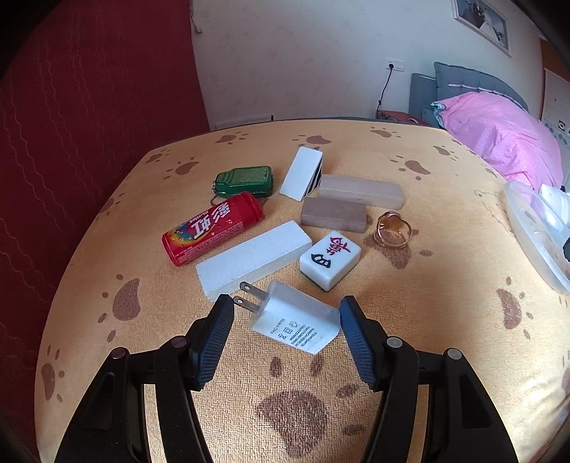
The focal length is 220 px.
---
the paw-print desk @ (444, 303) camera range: 5.3 inches
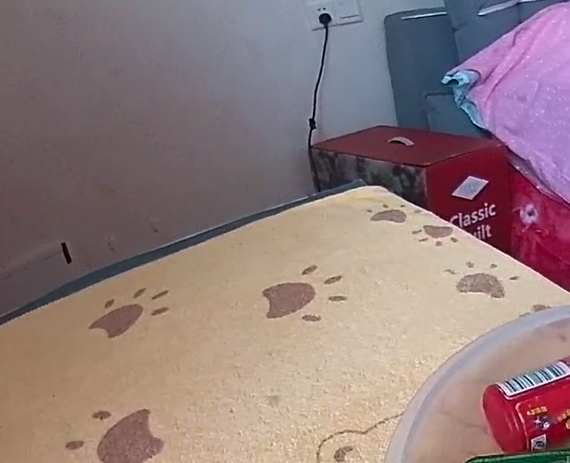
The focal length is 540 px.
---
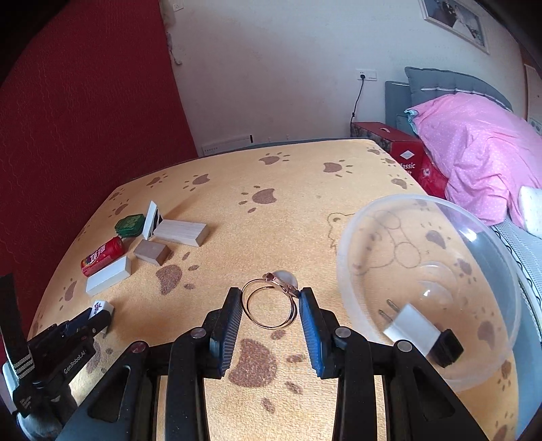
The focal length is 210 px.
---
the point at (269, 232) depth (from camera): 10.0 inches
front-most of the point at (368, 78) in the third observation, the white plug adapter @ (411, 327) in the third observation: the white plug adapter @ (411, 327) in the third observation
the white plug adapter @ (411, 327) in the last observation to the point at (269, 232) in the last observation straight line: 7.4 inches
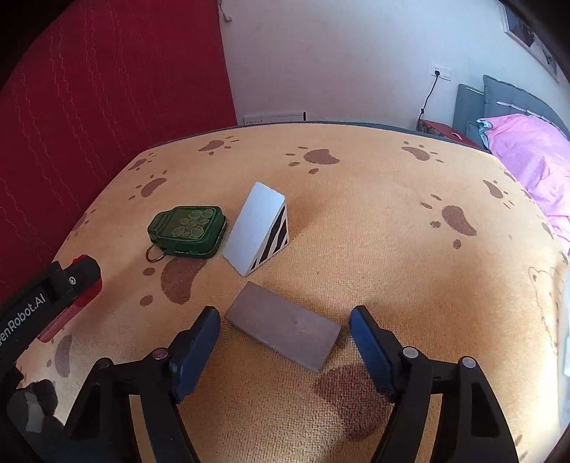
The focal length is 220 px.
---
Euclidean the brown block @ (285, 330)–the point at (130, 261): 6.1 inches
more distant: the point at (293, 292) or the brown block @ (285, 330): the point at (293, 292)
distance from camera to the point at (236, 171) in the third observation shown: 15.5 inches
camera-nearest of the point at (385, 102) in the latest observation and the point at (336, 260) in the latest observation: the point at (336, 260) in the latest observation
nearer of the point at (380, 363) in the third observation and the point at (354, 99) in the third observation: the point at (380, 363) in the third observation
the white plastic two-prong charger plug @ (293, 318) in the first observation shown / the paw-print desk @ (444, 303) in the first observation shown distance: 5.0 inches
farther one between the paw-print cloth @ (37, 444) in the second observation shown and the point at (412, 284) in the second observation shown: the point at (412, 284) in the second observation shown
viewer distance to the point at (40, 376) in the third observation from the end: 13.4 inches
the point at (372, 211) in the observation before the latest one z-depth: 8.3 inches
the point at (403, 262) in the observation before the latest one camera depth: 7.5 inches
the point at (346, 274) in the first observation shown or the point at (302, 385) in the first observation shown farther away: the point at (346, 274) in the first observation shown
